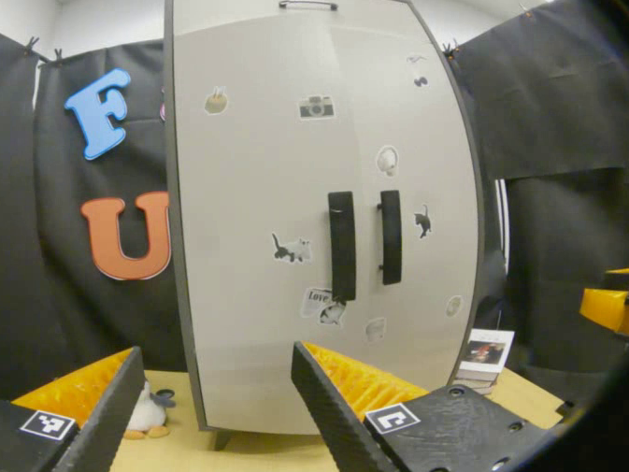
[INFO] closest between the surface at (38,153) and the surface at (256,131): surface at (256,131)
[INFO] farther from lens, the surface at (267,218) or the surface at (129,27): surface at (129,27)
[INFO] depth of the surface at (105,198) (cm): 79.4
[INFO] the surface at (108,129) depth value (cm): 75.9
